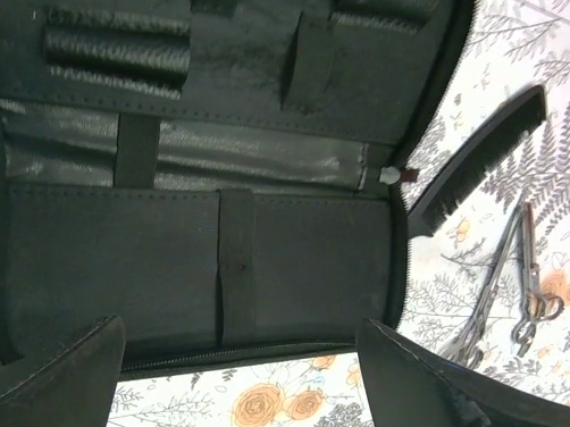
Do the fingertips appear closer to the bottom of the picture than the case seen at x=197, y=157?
yes
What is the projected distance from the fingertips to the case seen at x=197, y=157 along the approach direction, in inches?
approximately 3.6 in
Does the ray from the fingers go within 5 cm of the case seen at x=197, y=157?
yes
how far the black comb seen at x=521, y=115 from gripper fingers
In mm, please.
approximately 258 mm
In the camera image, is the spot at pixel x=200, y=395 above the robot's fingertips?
no
